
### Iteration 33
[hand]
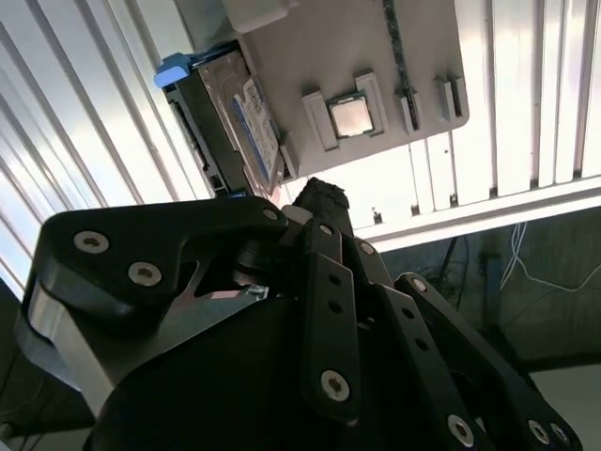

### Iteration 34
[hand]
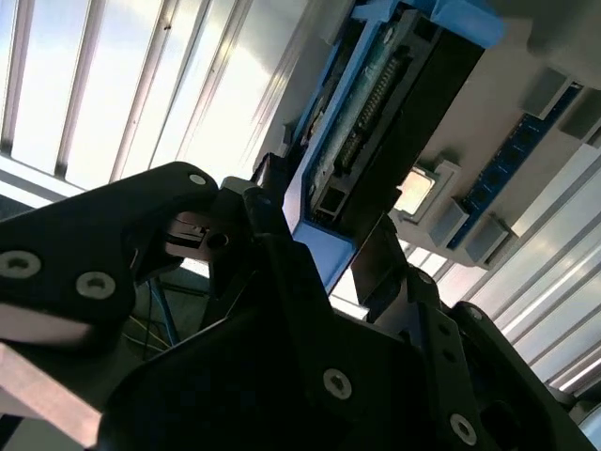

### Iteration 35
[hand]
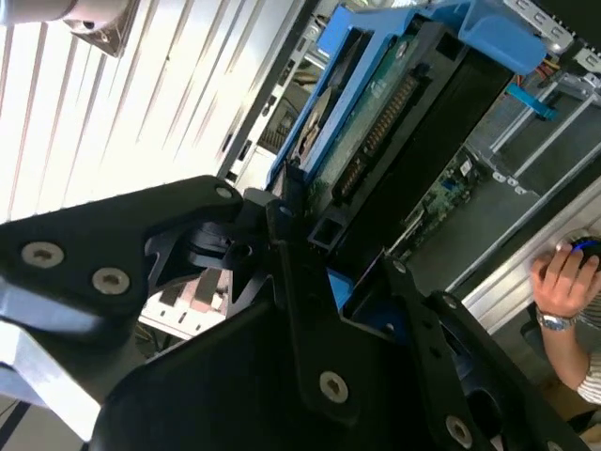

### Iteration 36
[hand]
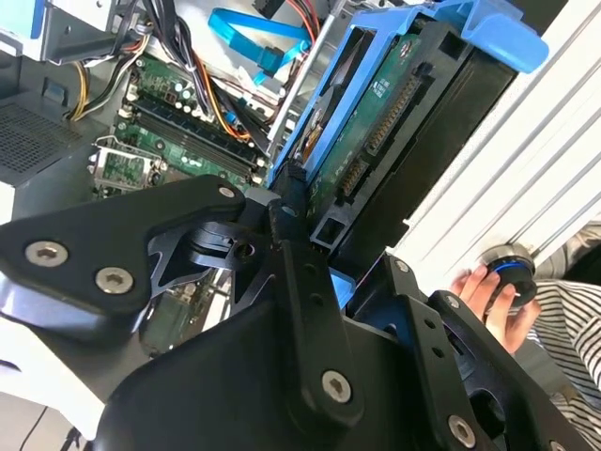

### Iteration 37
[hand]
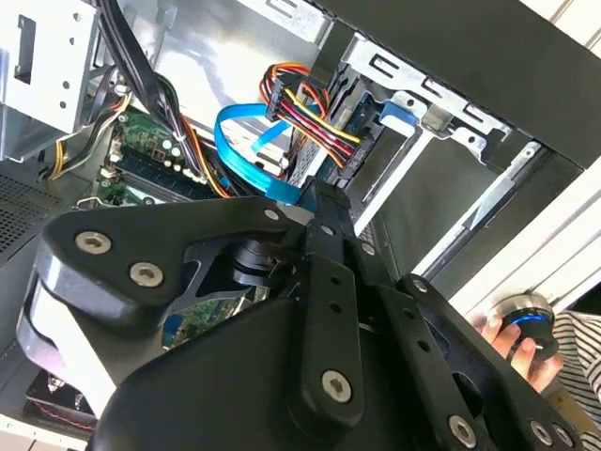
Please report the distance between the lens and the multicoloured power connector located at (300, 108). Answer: I'd estimate 7.1 inches.
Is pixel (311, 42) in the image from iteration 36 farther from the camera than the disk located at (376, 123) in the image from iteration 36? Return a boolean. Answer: true
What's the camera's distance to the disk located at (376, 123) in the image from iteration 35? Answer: It's 4.4 inches away.
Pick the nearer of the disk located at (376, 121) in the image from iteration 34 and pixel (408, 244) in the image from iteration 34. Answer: The disk located at (376, 121) in the image from iteration 34 is closest.
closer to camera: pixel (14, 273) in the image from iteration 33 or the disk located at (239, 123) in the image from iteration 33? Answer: The disk located at (239, 123) in the image from iteration 33 is closest.
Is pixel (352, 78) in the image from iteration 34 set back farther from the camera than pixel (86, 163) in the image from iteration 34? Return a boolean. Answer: false
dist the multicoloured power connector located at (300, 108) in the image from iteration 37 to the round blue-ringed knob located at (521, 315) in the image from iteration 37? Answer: Around 15.3 inches, point to point.
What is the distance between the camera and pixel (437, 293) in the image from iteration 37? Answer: 4.8 inches.
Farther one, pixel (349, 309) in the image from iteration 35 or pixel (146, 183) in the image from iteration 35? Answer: That's pixel (146, 183) in the image from iteration 35.
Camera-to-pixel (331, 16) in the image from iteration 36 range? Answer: It's 8.7 inches away.
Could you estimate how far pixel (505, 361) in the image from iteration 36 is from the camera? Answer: Pixel (505, 361) in the image from iteration 36 sits about 4.0 inches away.
